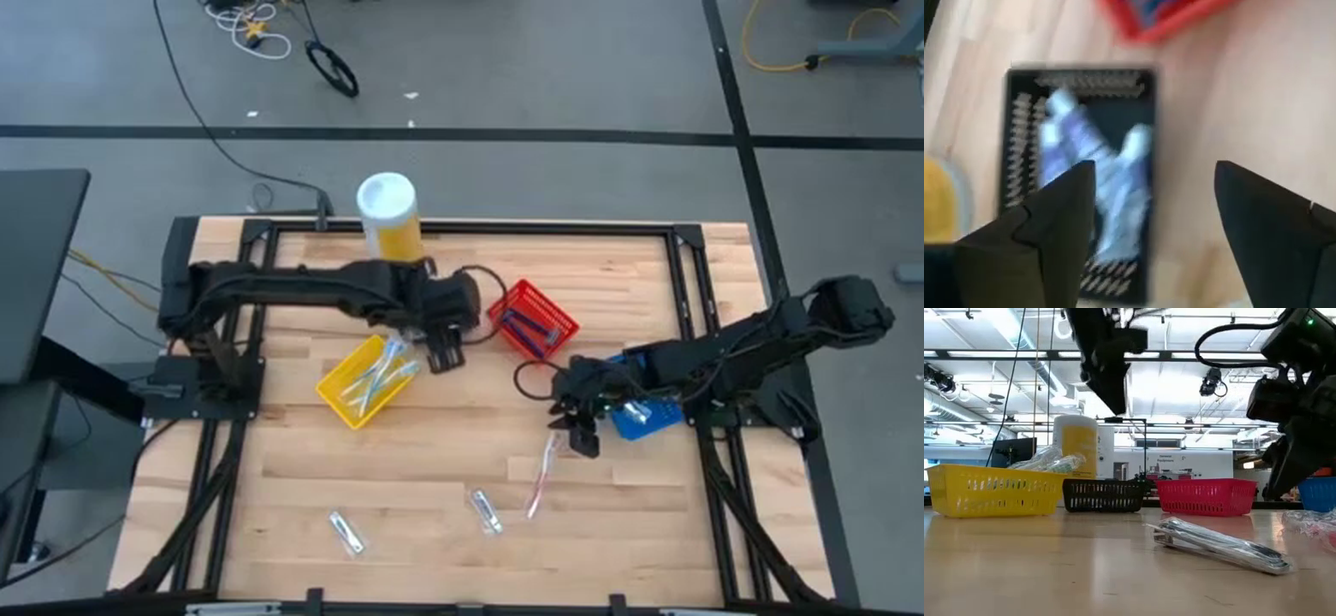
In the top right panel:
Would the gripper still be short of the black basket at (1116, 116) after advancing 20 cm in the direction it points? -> No
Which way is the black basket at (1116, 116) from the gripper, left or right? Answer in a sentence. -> Relative to the end effector, the black basket at (1116, 116) falls on the left.
